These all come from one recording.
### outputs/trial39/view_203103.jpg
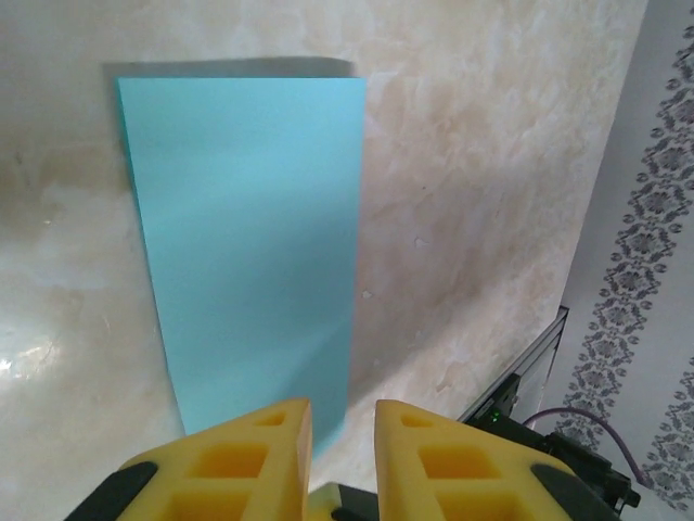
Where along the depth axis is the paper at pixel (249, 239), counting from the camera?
16.3 centimetres
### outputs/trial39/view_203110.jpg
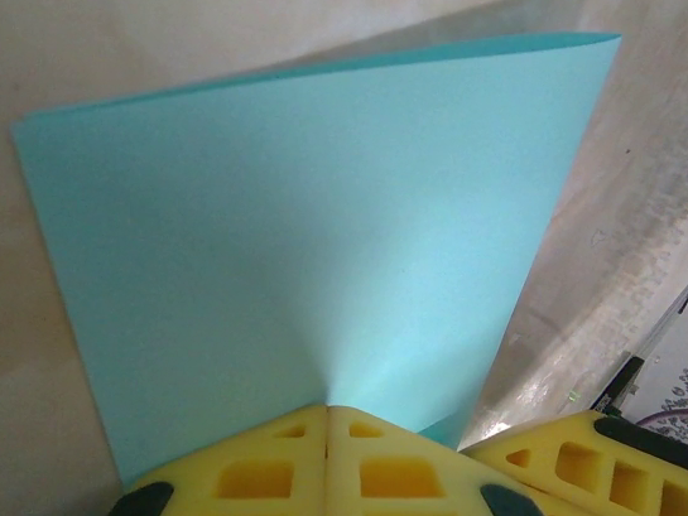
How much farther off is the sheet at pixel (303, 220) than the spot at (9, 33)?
2.9 centimetres
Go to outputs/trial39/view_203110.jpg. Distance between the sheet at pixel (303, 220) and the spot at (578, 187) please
10.7 centimetres
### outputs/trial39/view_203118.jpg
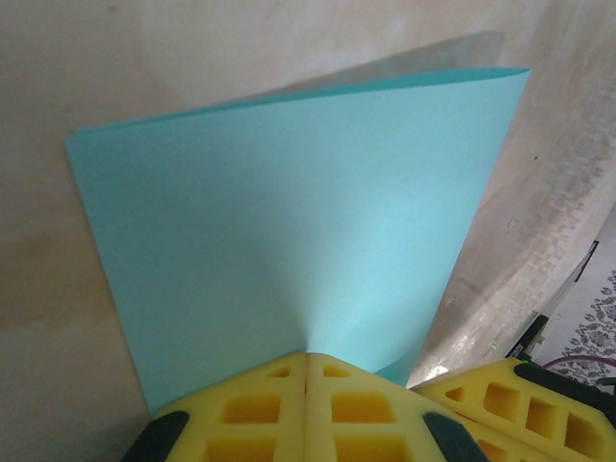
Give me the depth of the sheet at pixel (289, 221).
6.5 centimetres
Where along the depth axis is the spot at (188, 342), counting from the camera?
6.3 centimetres
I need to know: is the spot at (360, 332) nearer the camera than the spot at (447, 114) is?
nope
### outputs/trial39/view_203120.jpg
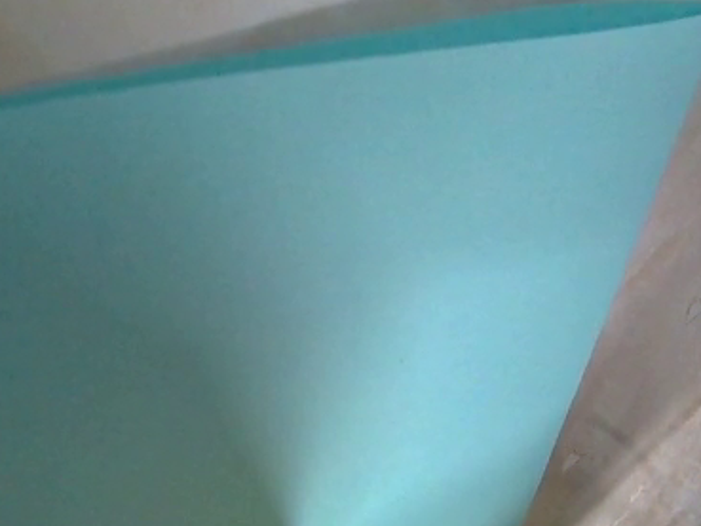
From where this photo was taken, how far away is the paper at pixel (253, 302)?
6.4 centimetres
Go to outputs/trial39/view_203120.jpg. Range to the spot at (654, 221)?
13.9 centimetres
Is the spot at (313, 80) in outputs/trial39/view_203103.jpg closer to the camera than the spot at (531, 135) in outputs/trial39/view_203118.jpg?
nope
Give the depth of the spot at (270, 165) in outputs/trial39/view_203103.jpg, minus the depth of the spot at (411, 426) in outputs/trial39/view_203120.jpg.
6.6 centimetres
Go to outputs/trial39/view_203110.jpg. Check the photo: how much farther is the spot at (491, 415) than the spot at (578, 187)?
4.9 centimetres
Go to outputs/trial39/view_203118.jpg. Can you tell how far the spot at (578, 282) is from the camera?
62.7 centimetres
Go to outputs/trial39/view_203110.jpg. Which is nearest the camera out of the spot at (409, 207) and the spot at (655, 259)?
the spot at (409, 207)
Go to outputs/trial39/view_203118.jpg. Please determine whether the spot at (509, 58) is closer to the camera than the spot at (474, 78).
nope
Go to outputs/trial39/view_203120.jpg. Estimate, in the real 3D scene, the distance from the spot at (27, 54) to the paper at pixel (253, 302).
2.7 centimetres
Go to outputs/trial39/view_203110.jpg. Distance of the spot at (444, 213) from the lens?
8.6 centimetres
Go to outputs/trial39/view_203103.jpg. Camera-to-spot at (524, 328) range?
51.7 centimetres
